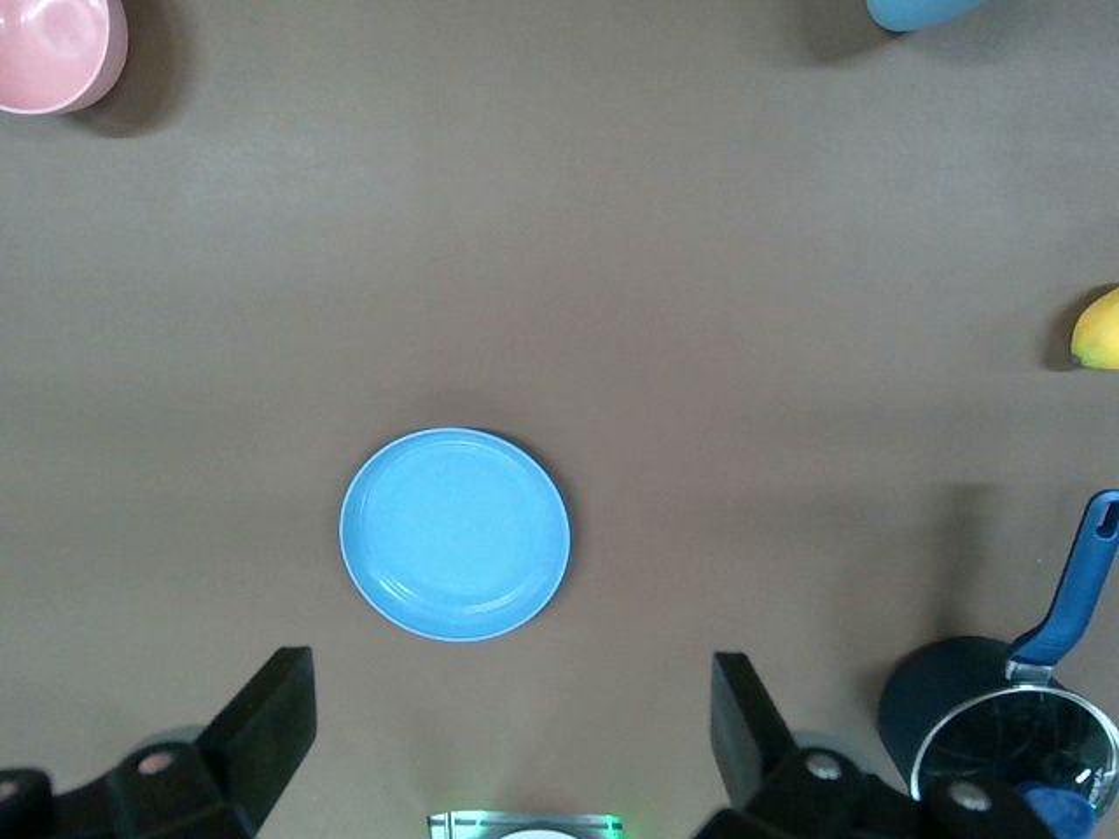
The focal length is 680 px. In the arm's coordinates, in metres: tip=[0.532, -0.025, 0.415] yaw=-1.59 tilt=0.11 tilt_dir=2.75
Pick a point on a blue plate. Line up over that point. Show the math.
Blue plate: pixel (451, 528)
Where the gripper would land: (565, 385)
Error right in the picture ≈ -0.103 m
Error up in the picture ≈ -0.128 m
Picture right, in the arm's axes = (cos(yaw), sin(yaw)) = (cos(-1.59), sin(-1.59)) = (-0.019, -1.000)
Picture up, in the arm's axes = (-sin(yaw), cos(yaw)) = (1.000, -0.019)
Move = error right · picture right + error up · picture up = -0.103 · (-0.019, -1.000) + (-0.128) · (1.000, -0.019) = (-0.126, 0.105) m
New position = tip + move = (0.532, -0.025) + (-0.126, 0.105) = (0.406, 0.080) m
Distance to move = √((-0.126)² + 0.105²) = 0.164 m
Lined up before the move (within 0.02 m)? 0.164 ≥ 0.02, so no
